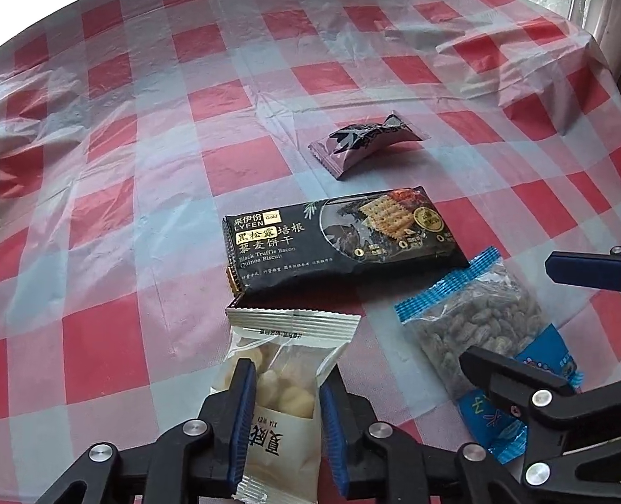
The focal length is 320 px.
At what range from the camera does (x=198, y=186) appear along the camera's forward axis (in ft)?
0.671

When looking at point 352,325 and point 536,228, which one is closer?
point 352,325

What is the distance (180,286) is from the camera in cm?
15.9

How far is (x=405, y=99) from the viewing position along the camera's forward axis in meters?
0.286

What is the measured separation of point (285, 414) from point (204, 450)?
1.64 inches

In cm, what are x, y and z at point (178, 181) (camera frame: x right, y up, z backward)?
(-9.3, 5.3, -20.9)

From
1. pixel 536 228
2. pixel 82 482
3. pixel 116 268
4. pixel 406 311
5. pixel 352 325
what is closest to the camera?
pixel 82 482

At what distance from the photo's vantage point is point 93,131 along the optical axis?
0.258 m

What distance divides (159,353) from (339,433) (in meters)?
0.104

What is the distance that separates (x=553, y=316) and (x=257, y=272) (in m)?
0.182

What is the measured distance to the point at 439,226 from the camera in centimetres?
16.9

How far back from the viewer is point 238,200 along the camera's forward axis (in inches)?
7.76

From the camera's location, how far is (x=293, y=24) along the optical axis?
31.6 cm

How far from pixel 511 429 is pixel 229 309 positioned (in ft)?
0.462

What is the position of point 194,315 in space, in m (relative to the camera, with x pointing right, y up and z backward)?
(-0.059, -0.032, -0.150)

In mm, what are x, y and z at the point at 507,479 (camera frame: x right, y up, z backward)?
(50, -52, -50)

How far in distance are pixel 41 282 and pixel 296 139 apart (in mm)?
218

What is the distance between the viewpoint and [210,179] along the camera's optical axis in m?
0.209

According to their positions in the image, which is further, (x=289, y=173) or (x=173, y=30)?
(x=173, y=30)

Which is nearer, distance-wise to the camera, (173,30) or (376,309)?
(376,309)

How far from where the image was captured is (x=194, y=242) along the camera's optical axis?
0.177m

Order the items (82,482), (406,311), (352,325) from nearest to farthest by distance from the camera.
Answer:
1. (82,482)
2. (352,325)
3. (406,311)

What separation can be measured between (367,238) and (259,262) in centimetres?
5.6
